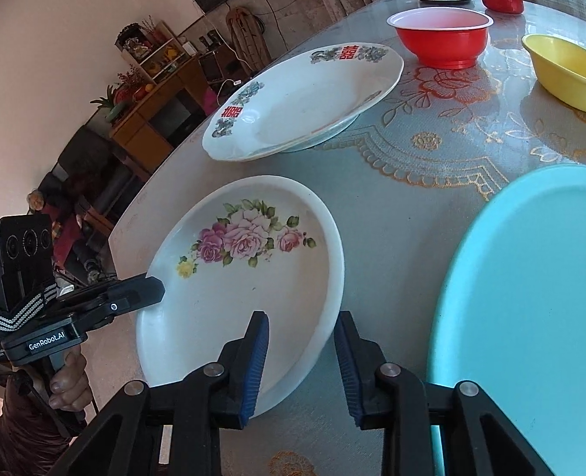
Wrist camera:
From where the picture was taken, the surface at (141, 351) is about 15cm away.
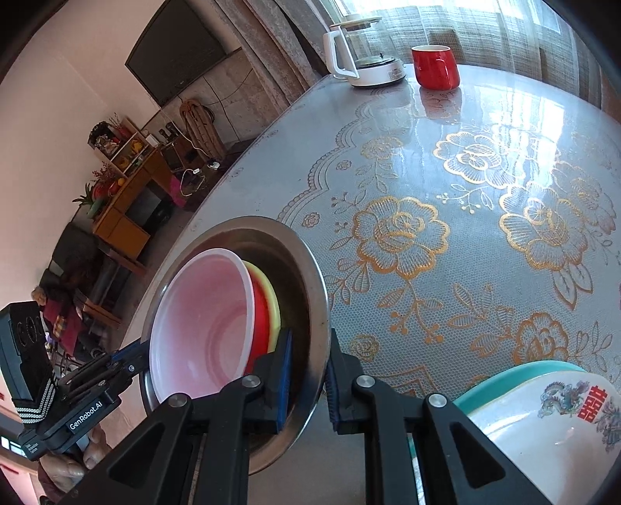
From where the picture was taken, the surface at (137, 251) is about 216cm away.
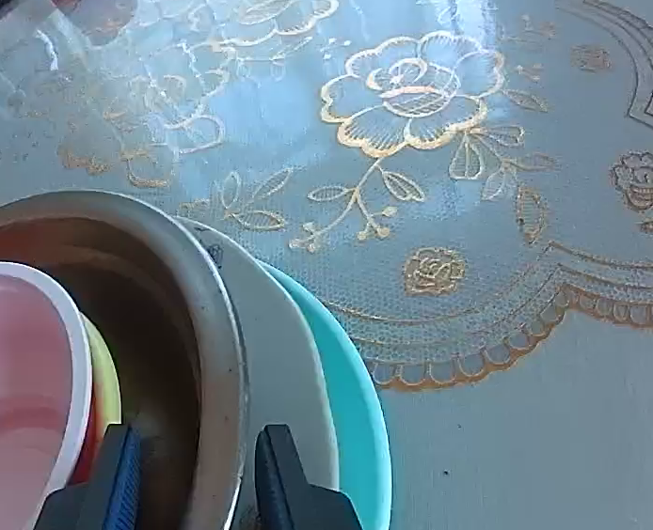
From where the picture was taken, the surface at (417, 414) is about 18cm away.
